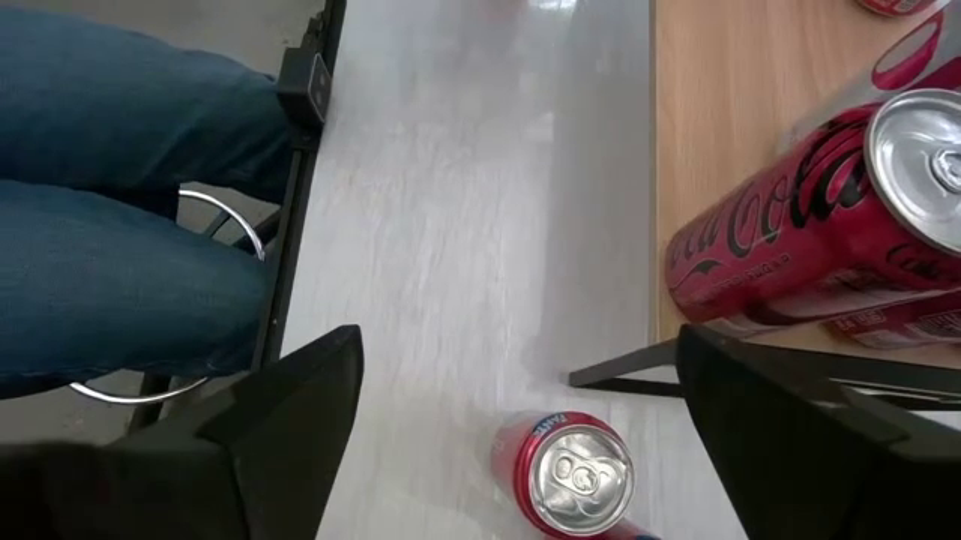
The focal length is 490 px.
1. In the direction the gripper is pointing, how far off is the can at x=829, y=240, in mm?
~48 mm
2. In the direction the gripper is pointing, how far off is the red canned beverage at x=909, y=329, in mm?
~86 mm
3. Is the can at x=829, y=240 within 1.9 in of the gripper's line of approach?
No
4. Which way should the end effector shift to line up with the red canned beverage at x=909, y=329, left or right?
Right
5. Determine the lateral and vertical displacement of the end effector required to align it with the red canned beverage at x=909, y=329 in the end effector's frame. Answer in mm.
Right: 171 mm, down: 39 mm
